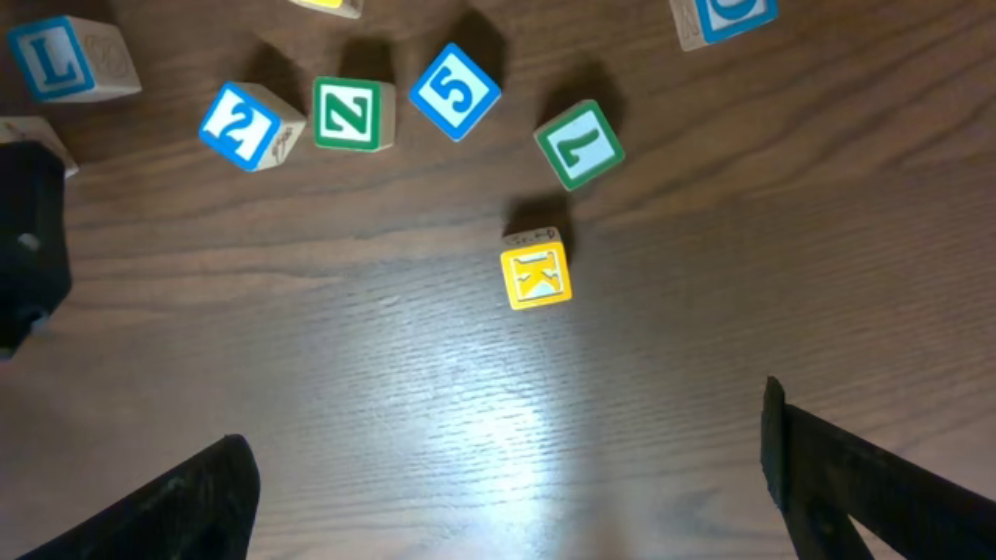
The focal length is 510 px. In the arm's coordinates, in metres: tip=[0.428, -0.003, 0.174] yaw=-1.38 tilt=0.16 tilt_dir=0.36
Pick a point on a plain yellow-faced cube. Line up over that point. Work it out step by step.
Plain yellow-faced cube: at (534, 257)
Spot straight below the gripper: (503, 264)
Gap right in the picture ≈ 0.015 m
Gap up in the picture ≈ 0.003 m
Picture right, in the arm's axes = (cos(yaw), sin(yaw)) = (cos(-1.38), sin(-1.38)) = (0.190, -0.982)
Picture up, in the arm's axes = (-sin(yaw), cos(yaw)) = (0.982, 0.190)
Move = gap right · picture right + gap up · picture up = 0.015 · (0.190, -0.982) + 0.003 · (0.982, 0.190) = (0.006, -0.014) m
New position = tip + move = (0.428, -0.003) + (0.006, -0.014) = (0.434, -0.017) m
Length of the move = √(0.006² + (-0.014)²) = 0.015 m
Already lined up (within 0.02 m)? 0.015 < 0.02, so yes
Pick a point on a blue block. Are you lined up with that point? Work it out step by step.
Blue block: at (240, 125)
Spot straight below the gripper: (503, 264)
Gap right in the picture ≈ -0.118 m
Gap up in the picture ≈ 0.064 m
Picture right, in the arm's axes = (cos(yaw), sin(yaw)) = (cos(-1.38), sin(-1.38)) = (0.190, -0.982)
Picture up, in the arm's axes = (-sin(yaw), cos(yaw)) = (0.982, 0.190)
Move = gap right · picture right + gap up · picture up = -0.118 · (0.190, -0.982) + 0.064 · (0.982, 0.190) = (0.040, 0.128) m
New position = tip + move = (0.428, -0.003) + (0.040, 0.128) = (0.468, 0.125) m
Length of the move = √(0.040² + 0.128²) = 0.134 m
Lined up (within 0.02 m)? 0.134 ≥ 0.02, so no
